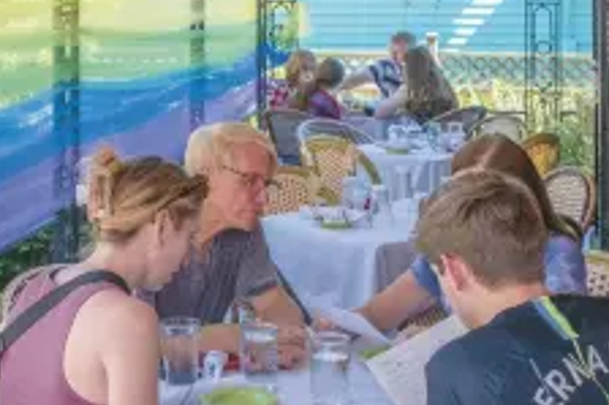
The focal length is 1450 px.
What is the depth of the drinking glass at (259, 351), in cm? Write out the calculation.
Edge pixels: (258, 321), (258, 384)
Physical size ~ 14.4 cm
Size in the image = 384 - 321 = 63 px
Depth = focal length * physical size / size in the image = 1450 * 14.4 / 63 = 331.4 cm
